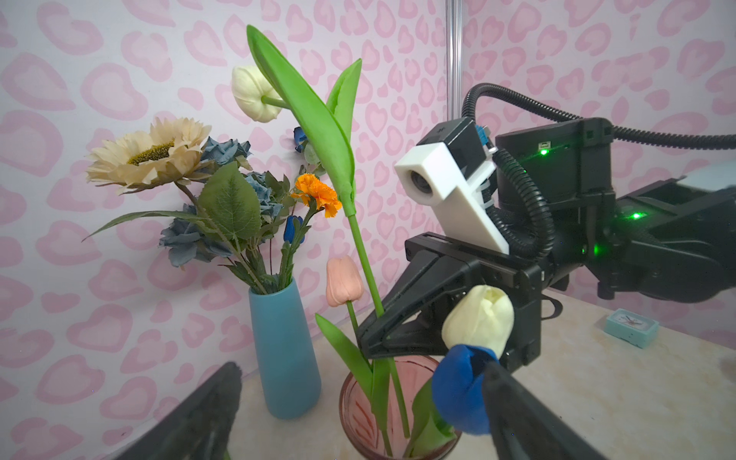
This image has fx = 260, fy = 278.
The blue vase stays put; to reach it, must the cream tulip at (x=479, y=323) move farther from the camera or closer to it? farther
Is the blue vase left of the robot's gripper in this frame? yes
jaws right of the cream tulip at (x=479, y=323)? no
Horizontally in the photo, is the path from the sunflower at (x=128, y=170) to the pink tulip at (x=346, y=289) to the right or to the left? right
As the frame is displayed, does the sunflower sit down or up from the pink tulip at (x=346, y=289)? up
